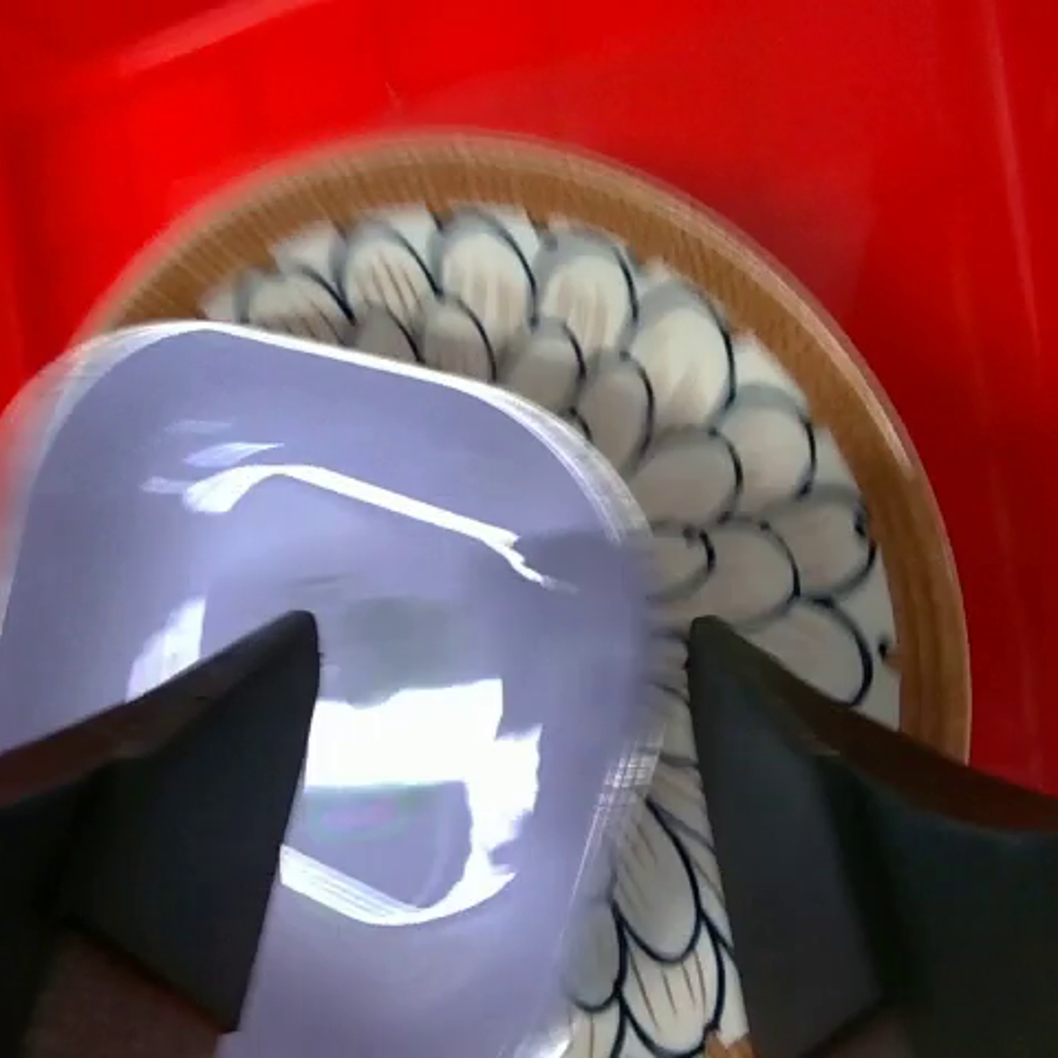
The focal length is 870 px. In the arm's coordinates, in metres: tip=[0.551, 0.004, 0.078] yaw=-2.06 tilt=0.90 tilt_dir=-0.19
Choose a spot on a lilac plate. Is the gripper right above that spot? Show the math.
Lilac plate: at (221, 479)
Spot straight below the gripper: (556, 613)
Gap right in the picture ≈ -0.068 m
Gap up in the picture ≈ 0.028 m
Picture right, in the arm's axes = (cos(yaw), sin(yaw)) = (cos(-2.06), sin(-2.06)) = (-0.470, -0.883)
Picture up, in the arm's axes = (-sin(yaw), cos(yaw)) = (0.883, -0.470)
Move = gap right × picture right + gap up × picture up = -0.068 × (-0.470, -0.883) + 0.028 × (0.883, -0.470) = (0.057, 0.047) m
New position = tip + move = (0.551, 0.004) + (0.057, 0.047) = (0.608, 0.051) m
Length of the move = √(0.057² + 0.047²) = 0.074 m
Lined up (within 0.02 m)? 0.074 ≥ 0.02, so no
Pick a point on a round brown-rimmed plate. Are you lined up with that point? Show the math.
Round brown-rimmed plate: at (536, 270)
Spot straight below the gripper: (556, 613)
Gap right in the picture ≈ -0.001 m
Gap up in the picture ≈ 0.068 m
Picture right, in the arm's axes = (cos(yaw), sin(yaw)) = (cos(-2.06), sin(-2.06)) = (-0.470, -0.883)
Picture up, in the arm's axes = (-sin(yaw), cos(yaw)) = (0.883, -0.470)
Move = gap right × picture right + gap up × picture up = -0.001 × (-0.470, -0.883) + 0.068 × (0.883, -0.470) = (0.061, -0.031) m
New position = tip + move = (0.551, 0.004) + (0.061, -0.031) = (0.612, -0.027) m
Length of the move = √(0.061² + (-0.031)²) = 0.068 m
Lined up (within 0.02 m)? 0.068 ≥ 0.02, so no
